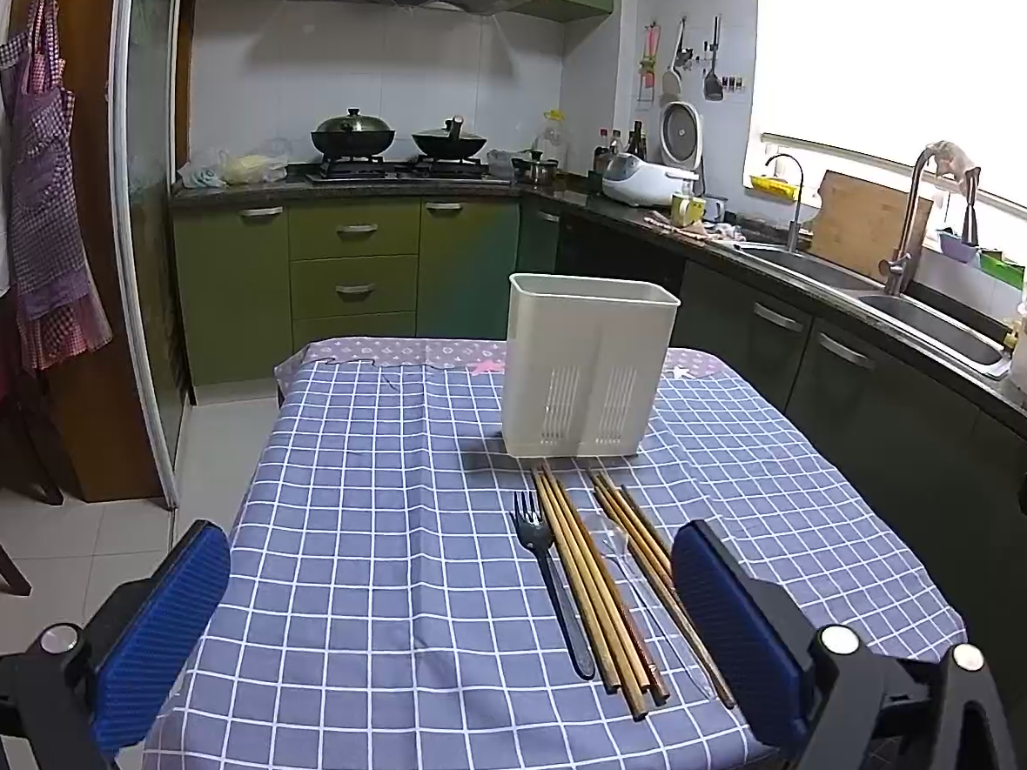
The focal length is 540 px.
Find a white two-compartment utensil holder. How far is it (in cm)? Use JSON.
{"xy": [586, 344], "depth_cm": 43.7}
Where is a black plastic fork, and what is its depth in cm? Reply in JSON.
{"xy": [533, 532], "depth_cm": 39.4}
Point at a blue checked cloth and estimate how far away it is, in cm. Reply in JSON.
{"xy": [378, 682], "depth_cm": 27.1}
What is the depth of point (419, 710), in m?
0.26
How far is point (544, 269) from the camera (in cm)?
187.9
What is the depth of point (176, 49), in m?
1.49
